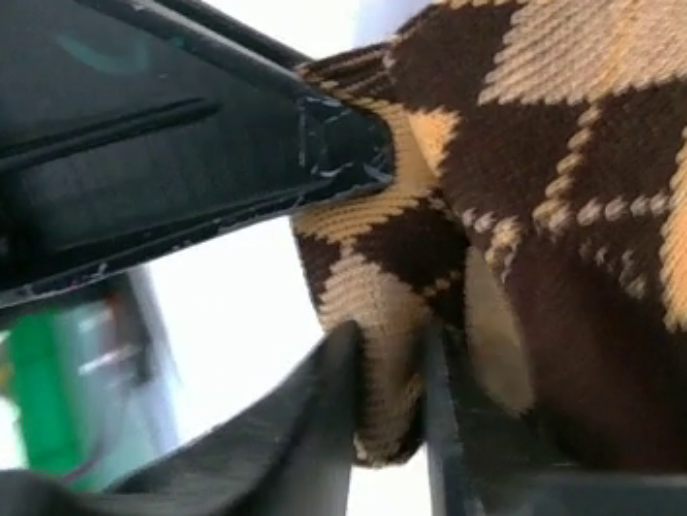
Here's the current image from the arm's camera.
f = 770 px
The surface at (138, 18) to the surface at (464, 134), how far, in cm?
6 cm.
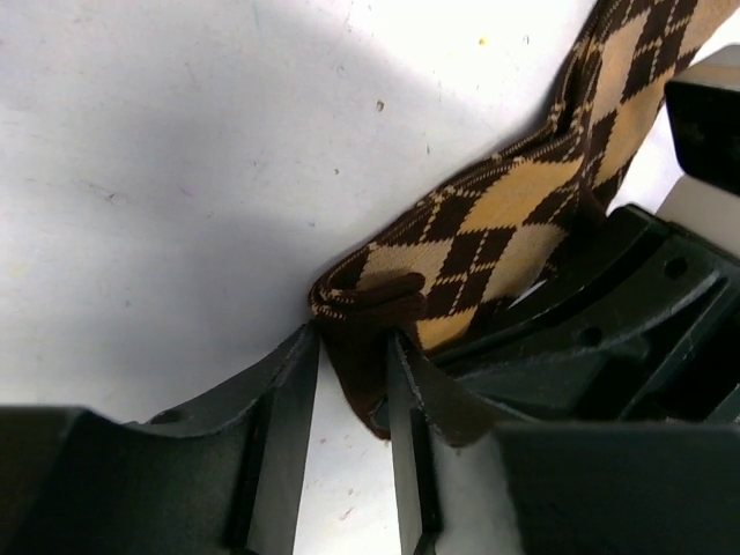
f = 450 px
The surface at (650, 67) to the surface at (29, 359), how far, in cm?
24 cm.
